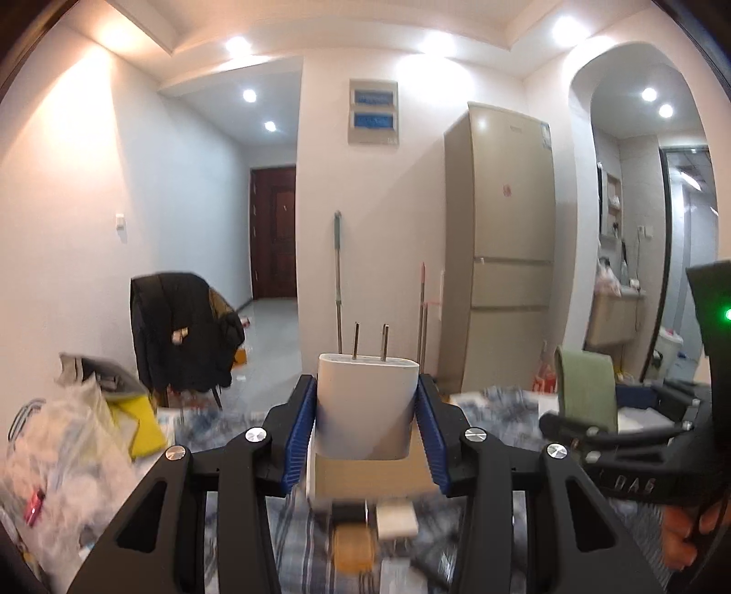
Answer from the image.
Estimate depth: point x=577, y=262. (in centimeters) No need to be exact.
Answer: 136
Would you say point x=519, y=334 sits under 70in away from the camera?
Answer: Yes
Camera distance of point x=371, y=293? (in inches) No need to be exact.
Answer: 69
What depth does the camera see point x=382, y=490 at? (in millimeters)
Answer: 318
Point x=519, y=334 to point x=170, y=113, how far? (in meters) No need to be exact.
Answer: 3.15
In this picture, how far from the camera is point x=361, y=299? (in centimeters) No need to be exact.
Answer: 177
